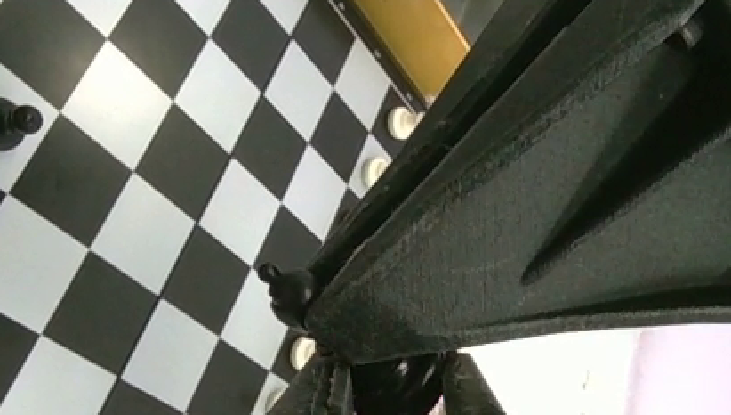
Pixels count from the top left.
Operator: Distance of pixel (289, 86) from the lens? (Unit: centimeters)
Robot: 33.7
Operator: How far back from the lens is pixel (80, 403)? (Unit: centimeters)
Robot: 25.5
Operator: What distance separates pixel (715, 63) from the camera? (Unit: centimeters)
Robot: 11.6
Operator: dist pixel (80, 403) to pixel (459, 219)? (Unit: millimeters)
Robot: 185
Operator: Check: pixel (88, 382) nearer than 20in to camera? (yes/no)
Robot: Yes.
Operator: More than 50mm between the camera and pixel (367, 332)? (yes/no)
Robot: Yes.
